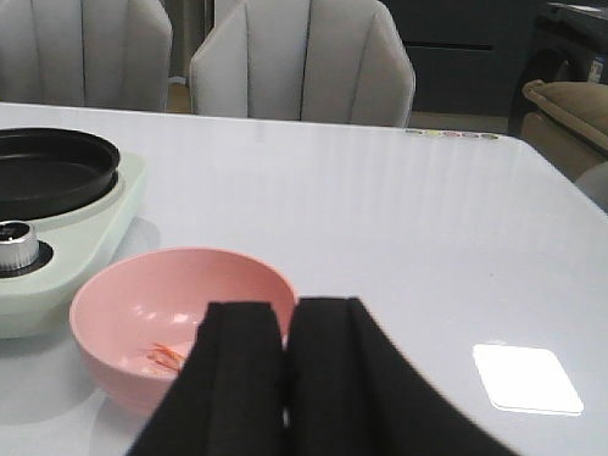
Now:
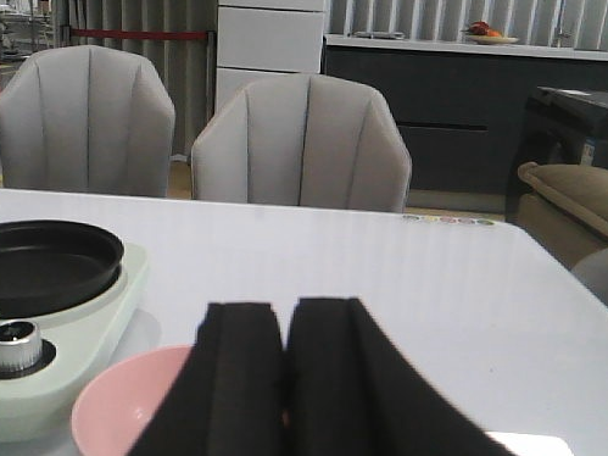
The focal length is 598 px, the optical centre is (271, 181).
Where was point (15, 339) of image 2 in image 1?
[10, 239]
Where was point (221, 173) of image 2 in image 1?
[220, 88]
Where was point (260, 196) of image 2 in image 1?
[260, 111]
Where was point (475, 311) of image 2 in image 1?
[476, 221]
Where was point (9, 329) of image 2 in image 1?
[4, 230]
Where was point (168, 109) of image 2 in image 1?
[165, 24]
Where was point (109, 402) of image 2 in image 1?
[108, 301]
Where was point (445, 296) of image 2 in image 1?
[446, 207]
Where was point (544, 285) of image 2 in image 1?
[546, 196]
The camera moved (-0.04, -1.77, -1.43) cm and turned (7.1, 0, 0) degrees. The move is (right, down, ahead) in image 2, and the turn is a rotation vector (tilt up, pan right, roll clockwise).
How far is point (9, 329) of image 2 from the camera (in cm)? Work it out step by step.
In image 1: (4, 230)
Lens distortion: small
Corrected for the turn = (4, 230) rotated by (-7.1, 0, 0) degrees = (-1, 306)
Disparity in y = 306 − 329 = -23 px
Pixels from centre = 306 − 181 = 125 px
Depth = (focal length × move down − pixels from centre × move ahead) / disparity = (598 × (-1.77) − 125 × (-1.43)) / (-23) = (-1058.46 − (-178.75)) / (-23) = -879.71 / (-23) = 38.2 cm
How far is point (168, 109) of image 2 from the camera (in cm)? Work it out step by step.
In image 1: (165, 24)
Lens distortion: small
Corrected for the turn = (165, 24) rotated by (-7.1, 0, 0) degrees = (168, 101)
Disparity in y = 101 − 109 = -8 px, too small to triangulate
Estimated depth ≈ 172.0 cm
